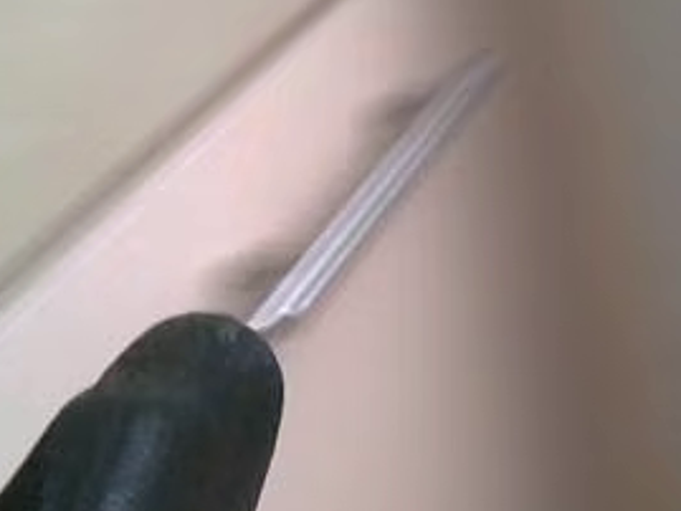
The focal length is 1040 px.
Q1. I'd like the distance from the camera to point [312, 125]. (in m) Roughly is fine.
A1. About 0.36 meters from the camera.

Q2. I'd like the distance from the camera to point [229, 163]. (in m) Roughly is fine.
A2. About 0.32 meters from the camera.

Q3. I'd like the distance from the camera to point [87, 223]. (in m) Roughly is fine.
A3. About 0.28 meters from the camera.

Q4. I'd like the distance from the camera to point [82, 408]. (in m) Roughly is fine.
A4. About 0.08 meters from the camera.

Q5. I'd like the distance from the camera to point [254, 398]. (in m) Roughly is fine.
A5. About 0.10 meters from the camera.

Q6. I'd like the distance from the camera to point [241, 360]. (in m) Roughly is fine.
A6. About 0.09 meters from the camera.

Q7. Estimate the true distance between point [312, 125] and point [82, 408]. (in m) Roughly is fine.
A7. My estimate is 0.28 meters.

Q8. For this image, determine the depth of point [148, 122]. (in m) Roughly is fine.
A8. Approximately 0.30 meters.

